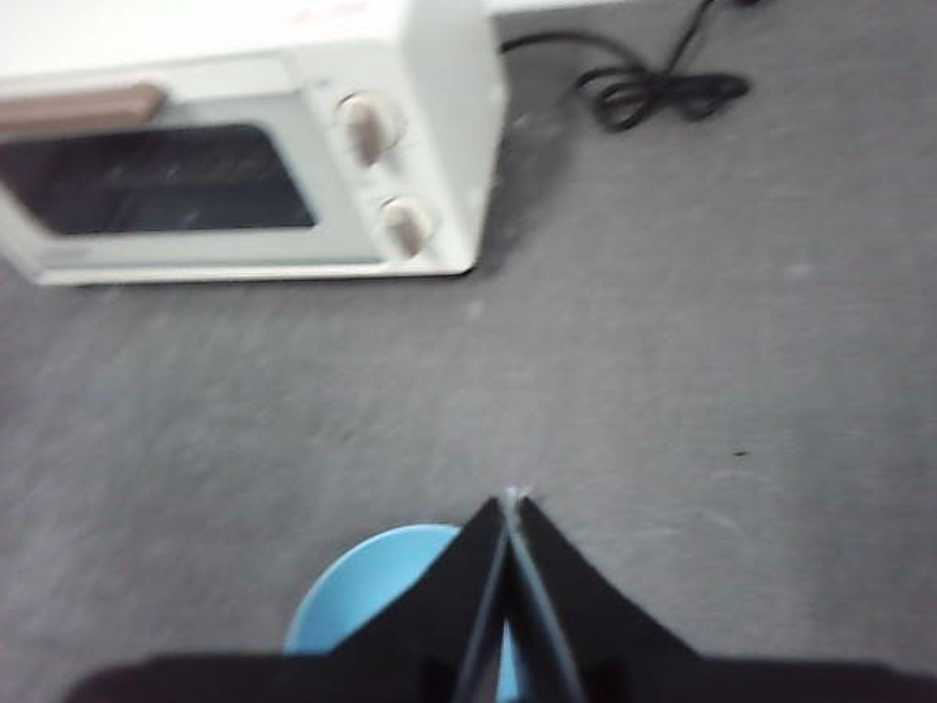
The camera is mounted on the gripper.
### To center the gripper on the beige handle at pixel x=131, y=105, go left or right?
left

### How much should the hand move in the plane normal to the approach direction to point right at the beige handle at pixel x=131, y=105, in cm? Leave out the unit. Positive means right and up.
-21.2, 6.4

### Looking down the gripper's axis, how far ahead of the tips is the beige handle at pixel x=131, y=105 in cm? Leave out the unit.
32.1

